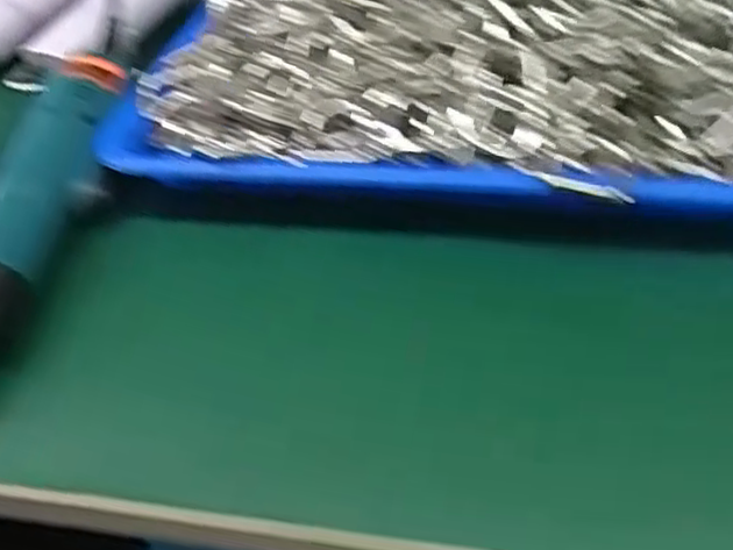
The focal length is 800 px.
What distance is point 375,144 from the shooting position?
1.095 ft

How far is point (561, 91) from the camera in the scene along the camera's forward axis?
333 millimetres

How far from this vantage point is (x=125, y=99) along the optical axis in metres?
0.393

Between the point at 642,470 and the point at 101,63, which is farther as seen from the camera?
the point at 642,470

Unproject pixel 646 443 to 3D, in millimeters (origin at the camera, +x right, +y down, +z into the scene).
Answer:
(162, 98, 447)

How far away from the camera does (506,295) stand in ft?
1.213

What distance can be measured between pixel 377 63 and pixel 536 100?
0.071 m

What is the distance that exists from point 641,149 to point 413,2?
12.6 cm

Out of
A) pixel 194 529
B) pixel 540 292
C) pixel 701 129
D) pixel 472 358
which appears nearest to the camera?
pixel 194 529

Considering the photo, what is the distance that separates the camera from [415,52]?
34.9 centimetres

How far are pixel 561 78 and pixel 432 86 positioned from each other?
0.055 meters

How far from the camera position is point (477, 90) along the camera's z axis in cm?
34.1

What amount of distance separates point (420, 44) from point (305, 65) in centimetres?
5.6

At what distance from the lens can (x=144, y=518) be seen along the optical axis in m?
0.259

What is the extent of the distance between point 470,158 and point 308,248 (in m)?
0.084

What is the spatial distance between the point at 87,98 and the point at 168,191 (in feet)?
0.208

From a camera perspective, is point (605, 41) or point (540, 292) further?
point (540, 292)

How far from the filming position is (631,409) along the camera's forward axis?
1.431 feet

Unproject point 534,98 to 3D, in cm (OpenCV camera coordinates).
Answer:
(7.2, -7.5, 33.6)

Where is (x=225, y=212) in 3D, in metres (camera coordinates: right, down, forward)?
(-0.063, -0.028, 0.365)

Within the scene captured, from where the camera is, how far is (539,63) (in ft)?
1.125

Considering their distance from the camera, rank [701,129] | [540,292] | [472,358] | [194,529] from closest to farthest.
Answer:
[194,529], [701,129], [540,292], [472,358]

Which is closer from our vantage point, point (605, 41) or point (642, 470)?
point (605, 41)
